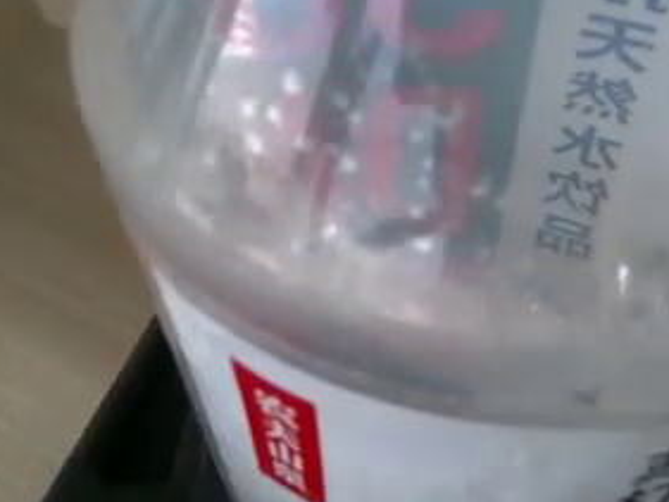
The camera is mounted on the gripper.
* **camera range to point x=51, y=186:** 50 centimetres
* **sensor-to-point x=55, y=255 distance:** 45 centimetres
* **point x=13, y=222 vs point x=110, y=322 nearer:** point x=110, y=322
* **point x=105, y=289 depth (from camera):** 43 centimetres
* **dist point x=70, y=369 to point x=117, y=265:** 7 centimetres
